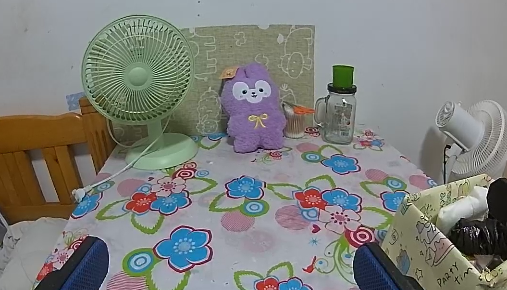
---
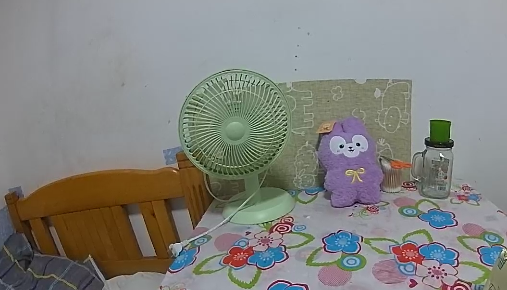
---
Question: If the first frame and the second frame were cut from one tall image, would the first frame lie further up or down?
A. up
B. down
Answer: B

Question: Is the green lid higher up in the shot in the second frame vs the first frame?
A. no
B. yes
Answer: A

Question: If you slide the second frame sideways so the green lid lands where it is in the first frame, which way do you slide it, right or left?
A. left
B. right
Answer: A

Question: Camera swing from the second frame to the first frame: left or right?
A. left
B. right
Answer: B

